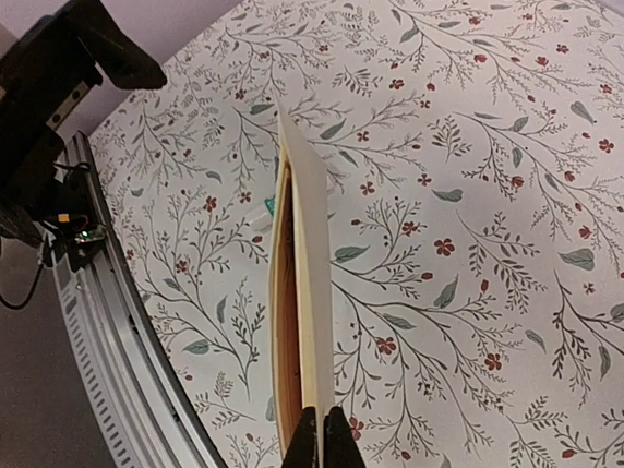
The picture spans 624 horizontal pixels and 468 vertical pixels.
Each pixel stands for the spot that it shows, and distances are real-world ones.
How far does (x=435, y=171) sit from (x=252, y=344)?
9.17 inches

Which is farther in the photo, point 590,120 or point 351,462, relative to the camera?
point 590,120

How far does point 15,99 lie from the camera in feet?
0.501

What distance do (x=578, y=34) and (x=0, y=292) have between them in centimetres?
101.0

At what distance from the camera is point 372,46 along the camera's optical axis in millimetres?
424

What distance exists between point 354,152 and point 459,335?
205 mm

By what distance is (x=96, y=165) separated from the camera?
21.11 inches

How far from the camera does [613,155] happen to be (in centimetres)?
27.1

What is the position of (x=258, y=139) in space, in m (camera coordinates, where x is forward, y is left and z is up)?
(0.423, 0.063, 0.111)

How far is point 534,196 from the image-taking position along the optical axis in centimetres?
28.9

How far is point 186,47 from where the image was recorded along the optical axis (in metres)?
0.581

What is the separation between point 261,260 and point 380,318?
129mm

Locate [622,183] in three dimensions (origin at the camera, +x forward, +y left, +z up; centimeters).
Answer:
(25.9, -28.8, 4.6)

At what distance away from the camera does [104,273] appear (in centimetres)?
43.5

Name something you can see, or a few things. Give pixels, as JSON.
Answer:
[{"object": "letter", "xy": [285, 352]}]

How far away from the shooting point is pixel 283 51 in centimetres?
47.7

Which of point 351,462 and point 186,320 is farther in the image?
point 186,320

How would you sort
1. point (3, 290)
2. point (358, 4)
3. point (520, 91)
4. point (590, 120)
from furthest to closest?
point (3, 290) → point (358, 4) → point (520, 91) → point (590, 120)
